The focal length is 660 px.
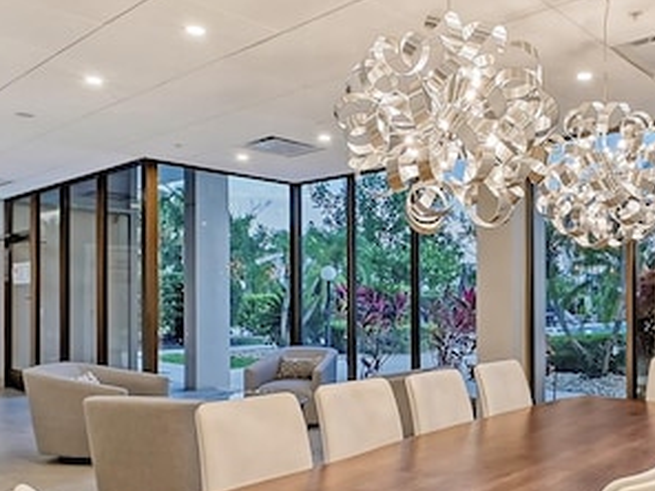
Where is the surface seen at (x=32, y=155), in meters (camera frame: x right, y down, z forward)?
(-2.88, -0.87, 7.26)

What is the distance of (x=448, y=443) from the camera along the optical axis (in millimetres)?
2808

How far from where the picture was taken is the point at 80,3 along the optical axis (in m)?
3.48

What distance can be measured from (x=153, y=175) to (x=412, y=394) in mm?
4839

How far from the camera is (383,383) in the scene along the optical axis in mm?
3089

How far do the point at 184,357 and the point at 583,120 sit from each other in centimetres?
594

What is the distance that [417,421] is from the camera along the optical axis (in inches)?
128

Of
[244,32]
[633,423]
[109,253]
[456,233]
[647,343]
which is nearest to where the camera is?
[633,423]

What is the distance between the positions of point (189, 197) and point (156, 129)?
199 cm

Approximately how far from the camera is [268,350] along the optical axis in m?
8.20

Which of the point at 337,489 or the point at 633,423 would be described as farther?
the point at 633,423

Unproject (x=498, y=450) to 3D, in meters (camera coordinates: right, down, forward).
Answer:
(0.73, 0.87, 2.64)

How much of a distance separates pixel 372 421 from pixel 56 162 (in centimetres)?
576

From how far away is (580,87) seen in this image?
14.1ft

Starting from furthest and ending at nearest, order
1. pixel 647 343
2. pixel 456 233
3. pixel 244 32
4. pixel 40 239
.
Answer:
pixel 40 239 → pixel 456 233 → pixel 647 343 → pixel 244 32

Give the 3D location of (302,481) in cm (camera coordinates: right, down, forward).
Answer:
(-8, 83, 230)

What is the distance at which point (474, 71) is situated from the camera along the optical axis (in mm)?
2354

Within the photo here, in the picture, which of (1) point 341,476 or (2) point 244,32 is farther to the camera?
(2) point 244,32

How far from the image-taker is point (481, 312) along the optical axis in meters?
5.88

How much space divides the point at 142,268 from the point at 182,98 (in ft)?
9.56

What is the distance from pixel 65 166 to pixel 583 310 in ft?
18.9

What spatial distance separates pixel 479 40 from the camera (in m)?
2.38

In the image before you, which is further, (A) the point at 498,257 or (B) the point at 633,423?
(A) the point at 498,257
